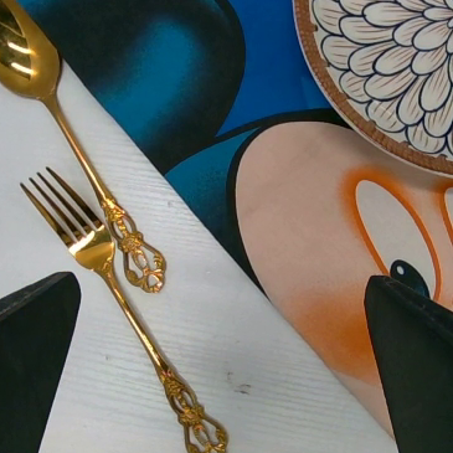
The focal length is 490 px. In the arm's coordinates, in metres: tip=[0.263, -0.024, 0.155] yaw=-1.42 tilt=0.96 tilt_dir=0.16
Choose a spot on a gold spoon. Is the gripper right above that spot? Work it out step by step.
Gold spoon: pixel (53, 107)
Going straight down, the gripper lands at: (233, 274)
Gap right in the picture ≈ -0.111 m
Gap up in the picture ≈ 0.102 m
Picture right, in the arm's axes = (cos(yaw), sin(yaw)) = (cos(-1.42), sin(-1.42)) = (0.150, -0.989)
Picture up, in the arm's axes = (-sin(yaw), cos(yaw)) = (0.989, 0.150)
Move = gap right × picture right + gap up × picture up = -0.111 × (0.150, -0.989) + 0.102 × (0.989, 0.150) = (0.084, 0.125) m
Goal = tip + move = (0.263, -0.024) + (0.084, 0.125) = (0.347, 0.101) m
Distance to move = √(0.084² + 0.125²) = 0.151 m
Lined up (within 0.02 m)? 0.151 ≥ 0.02, so no
